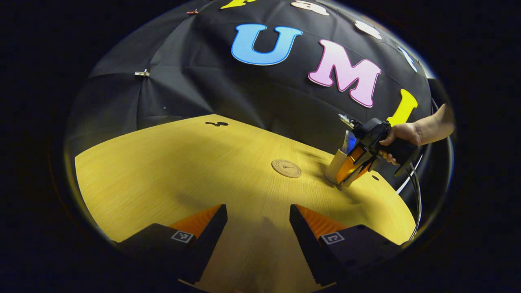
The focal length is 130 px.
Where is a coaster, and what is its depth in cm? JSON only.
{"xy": [287, 168], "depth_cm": 35.2}
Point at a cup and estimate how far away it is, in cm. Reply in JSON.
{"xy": [336, 168], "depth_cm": 33.9}
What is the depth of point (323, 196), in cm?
26.4
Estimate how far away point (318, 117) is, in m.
0.563
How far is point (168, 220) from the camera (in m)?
0.110
